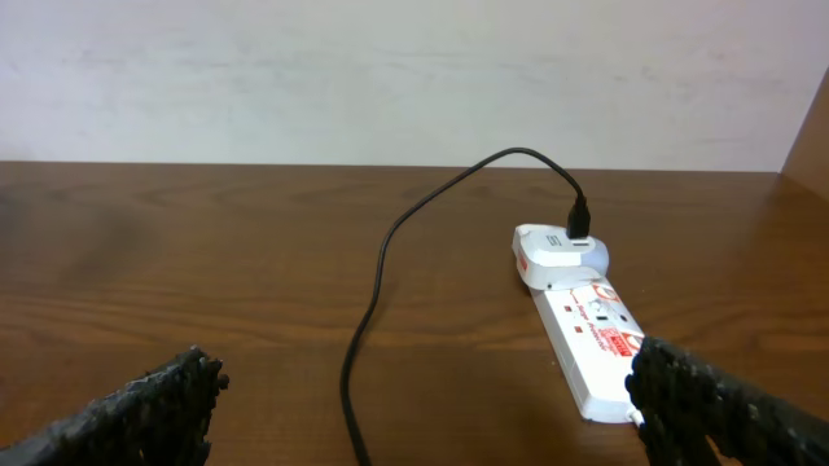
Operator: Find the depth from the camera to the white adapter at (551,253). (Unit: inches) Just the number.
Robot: 12.9
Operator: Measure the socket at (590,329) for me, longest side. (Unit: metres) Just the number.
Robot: 0.101
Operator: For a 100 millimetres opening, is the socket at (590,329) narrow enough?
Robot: yes
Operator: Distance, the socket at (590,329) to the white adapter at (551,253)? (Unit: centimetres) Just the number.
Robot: 6.4
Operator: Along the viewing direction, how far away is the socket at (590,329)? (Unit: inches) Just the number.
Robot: 11.8
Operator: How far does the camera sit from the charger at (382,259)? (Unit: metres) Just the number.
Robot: 0.400
